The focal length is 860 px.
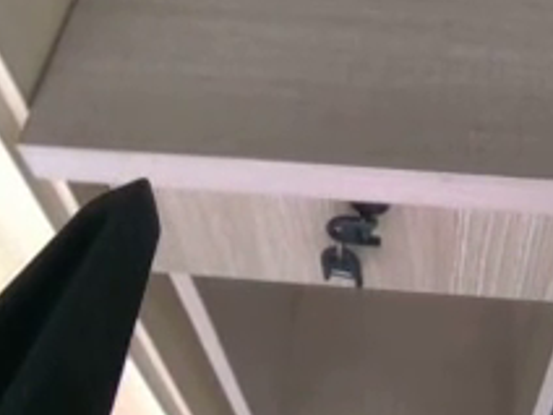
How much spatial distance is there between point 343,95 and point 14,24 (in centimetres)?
16.1

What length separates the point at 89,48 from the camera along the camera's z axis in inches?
18.64

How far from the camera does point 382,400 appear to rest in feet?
3.122

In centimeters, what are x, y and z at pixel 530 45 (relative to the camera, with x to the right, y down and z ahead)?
(13.5, -8.5, 44.5)

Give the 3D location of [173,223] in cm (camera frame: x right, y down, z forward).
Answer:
(-5.7, 1.0, 50.5)

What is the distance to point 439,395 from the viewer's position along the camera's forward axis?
37.34 inches

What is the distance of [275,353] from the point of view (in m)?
0.896

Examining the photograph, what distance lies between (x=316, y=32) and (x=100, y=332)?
37.1cm

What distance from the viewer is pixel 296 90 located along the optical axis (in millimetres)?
442

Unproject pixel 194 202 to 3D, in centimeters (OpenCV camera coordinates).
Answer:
(-4.3, -0.2, 48.1)

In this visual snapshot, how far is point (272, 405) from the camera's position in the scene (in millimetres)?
917

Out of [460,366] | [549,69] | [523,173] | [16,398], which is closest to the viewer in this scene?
[16,398]

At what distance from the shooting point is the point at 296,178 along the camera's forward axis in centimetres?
42.1

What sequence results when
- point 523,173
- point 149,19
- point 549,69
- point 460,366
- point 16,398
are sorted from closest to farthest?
point 16,398 → point 523,173 → point 549,69 → point 149,19 → point 460,366

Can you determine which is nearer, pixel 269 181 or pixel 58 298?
pixel 58 298

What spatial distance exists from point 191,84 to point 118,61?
4.3cm

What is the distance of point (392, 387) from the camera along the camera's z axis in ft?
3.143

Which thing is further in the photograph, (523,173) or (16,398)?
(523,173)

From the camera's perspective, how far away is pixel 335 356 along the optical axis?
38.76 inches

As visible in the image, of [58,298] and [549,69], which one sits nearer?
[58,298]

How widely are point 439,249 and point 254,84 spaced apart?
0.454 ft

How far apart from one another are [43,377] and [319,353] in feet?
2.980

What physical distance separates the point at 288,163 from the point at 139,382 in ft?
1.101
